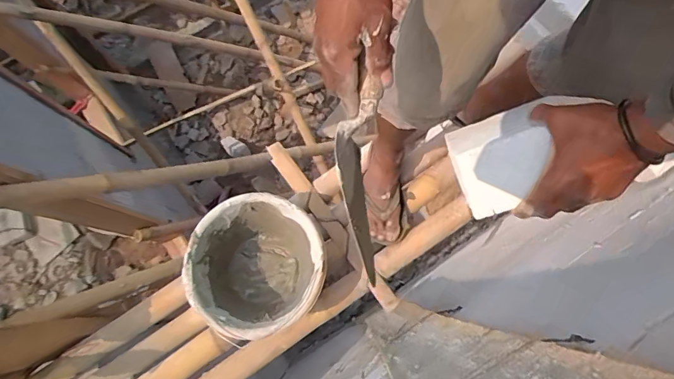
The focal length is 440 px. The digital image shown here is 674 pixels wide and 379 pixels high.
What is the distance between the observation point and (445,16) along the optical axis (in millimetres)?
485

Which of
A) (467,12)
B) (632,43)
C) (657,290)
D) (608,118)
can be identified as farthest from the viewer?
(657,290)

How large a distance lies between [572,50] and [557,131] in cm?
27.9

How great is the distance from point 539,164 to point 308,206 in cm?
62.4

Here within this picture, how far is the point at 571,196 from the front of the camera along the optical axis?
416 mm

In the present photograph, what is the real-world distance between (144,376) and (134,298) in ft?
0.838

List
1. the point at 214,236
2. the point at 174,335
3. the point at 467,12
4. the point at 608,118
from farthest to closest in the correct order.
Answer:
1. the point at 174,335
2. the point at 214,236
3. the point at 467,12
4. the point at 608,118

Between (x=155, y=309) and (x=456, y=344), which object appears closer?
(x=456, y=344)

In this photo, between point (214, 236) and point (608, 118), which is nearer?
point (608, 118)

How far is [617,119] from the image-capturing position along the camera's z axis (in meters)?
0.376

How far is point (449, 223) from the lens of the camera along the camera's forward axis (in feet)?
3.367

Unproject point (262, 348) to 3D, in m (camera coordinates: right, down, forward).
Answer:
(-0.161, 0.345, 0.957)

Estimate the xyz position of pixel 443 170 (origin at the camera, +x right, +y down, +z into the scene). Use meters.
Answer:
(0.260, -0.047, 1.078)

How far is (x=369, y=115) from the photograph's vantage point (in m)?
0.430

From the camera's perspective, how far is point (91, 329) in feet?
3.304

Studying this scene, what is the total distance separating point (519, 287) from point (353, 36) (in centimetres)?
77.9

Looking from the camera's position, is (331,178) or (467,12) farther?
(331,178)

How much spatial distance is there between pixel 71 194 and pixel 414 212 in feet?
3.110

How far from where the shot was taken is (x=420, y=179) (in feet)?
3.463

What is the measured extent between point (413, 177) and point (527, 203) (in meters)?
0.614

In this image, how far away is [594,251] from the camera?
81.7 centimetres

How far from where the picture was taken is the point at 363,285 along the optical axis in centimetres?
97.8

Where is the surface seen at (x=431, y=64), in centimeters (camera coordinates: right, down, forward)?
(13.3, -17.4, 61.7)
